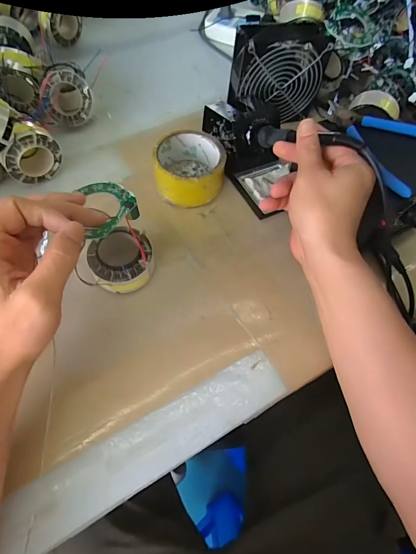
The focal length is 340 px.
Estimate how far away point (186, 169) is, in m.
0.402
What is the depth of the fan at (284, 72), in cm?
47.0
